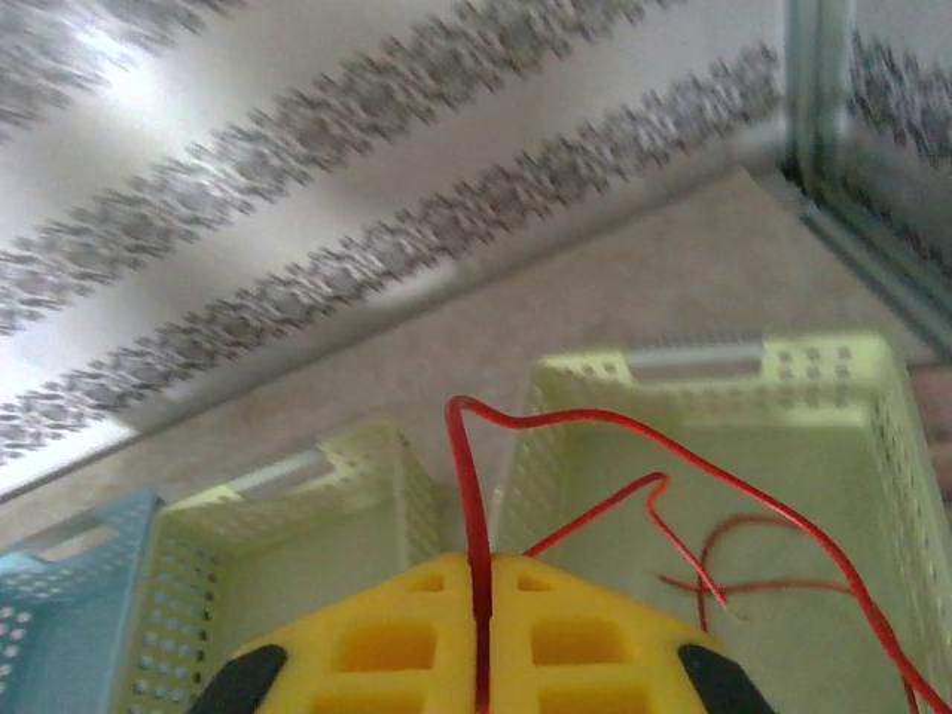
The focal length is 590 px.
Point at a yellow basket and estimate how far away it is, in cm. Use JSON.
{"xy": [246, 558], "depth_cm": 48.7}
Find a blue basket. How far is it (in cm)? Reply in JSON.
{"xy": [67, 579], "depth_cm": 52.1}
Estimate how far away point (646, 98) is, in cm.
50.0
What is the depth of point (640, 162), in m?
0.54
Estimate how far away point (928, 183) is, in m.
0.43
